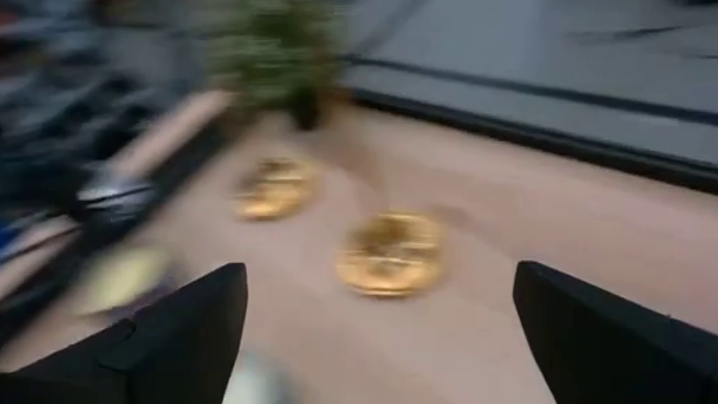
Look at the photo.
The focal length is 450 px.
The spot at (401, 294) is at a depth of 26.9 centimeters.
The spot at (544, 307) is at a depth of 9.5 centimeters.
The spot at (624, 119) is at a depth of 161.3 centimeters.
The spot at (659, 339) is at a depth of 6.8 centimeters.
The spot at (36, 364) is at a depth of 5.8 centimeters.
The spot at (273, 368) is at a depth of 25.8 centimeters.
